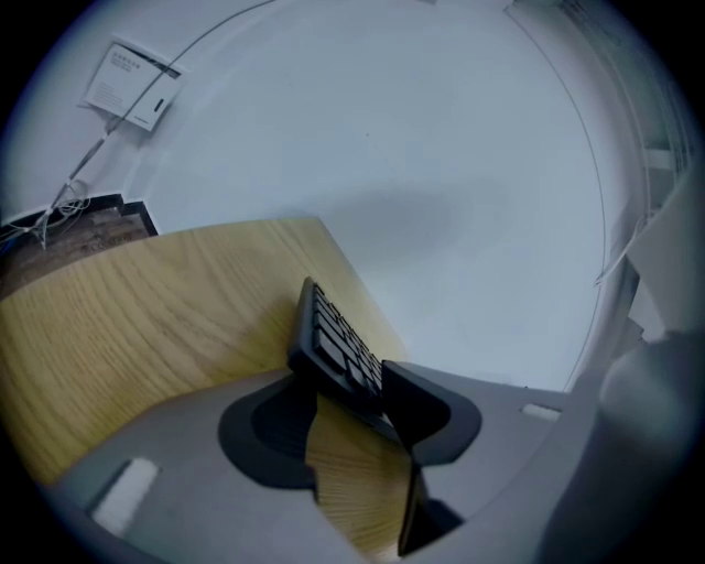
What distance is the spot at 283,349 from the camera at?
About 12.1 cm from the camera.
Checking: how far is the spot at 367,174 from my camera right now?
37.6 cm from the camera.
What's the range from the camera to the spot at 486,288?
That's 49.7 cm.
